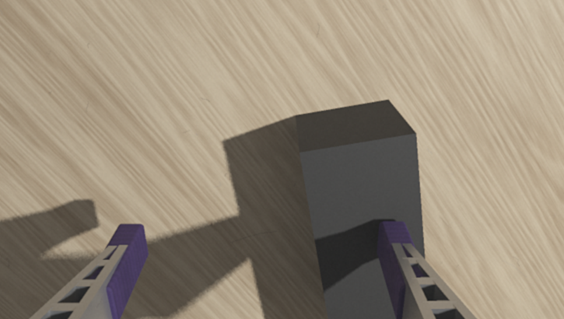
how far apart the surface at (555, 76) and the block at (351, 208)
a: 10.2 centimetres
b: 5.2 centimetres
a
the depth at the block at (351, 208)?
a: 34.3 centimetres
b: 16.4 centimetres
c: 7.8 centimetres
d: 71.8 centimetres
b
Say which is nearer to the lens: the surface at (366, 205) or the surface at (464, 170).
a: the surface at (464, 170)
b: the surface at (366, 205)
b
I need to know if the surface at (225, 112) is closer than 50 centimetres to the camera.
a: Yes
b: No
a
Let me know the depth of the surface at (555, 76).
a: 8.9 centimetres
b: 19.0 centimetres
b
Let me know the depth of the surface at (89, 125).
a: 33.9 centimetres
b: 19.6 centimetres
b
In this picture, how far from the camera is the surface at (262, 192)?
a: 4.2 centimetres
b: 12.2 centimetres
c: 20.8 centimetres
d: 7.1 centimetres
c
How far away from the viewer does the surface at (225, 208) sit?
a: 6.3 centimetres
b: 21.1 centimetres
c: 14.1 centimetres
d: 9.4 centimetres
b
